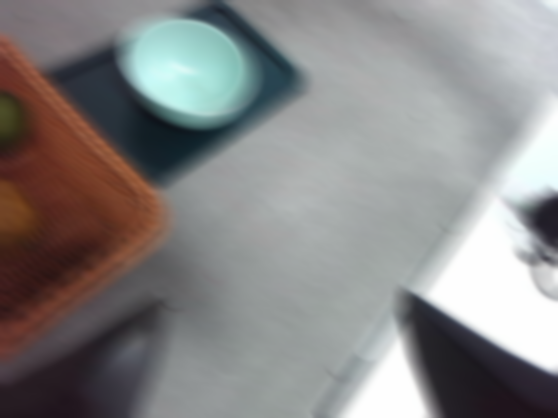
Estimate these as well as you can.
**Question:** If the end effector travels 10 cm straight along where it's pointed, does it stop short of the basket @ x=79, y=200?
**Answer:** yes

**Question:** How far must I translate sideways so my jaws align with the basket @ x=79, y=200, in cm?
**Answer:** 18.2 left

